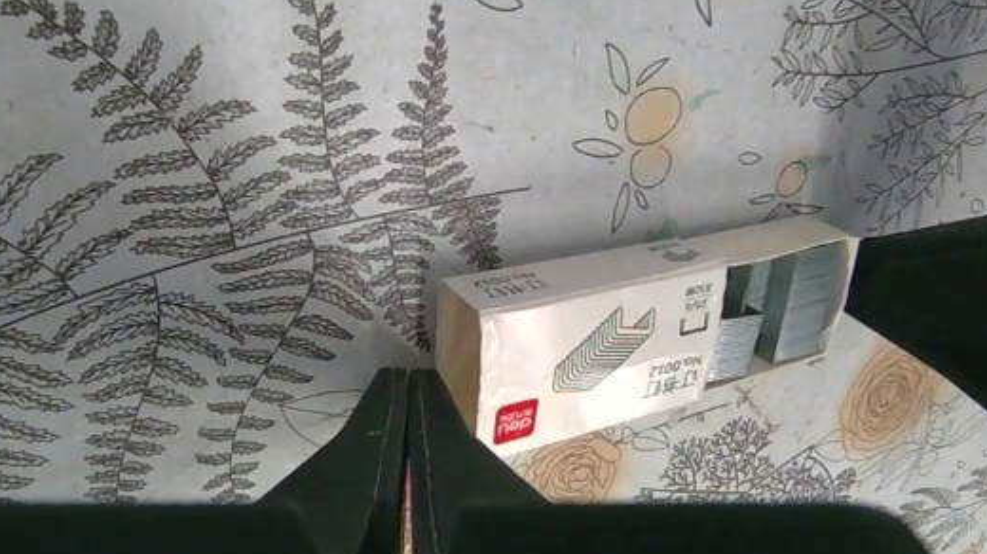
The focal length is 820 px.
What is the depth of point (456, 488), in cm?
8.7
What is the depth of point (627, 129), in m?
0.151
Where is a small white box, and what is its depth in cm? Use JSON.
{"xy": [577, 338], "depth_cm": 14.3}
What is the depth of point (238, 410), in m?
0.141
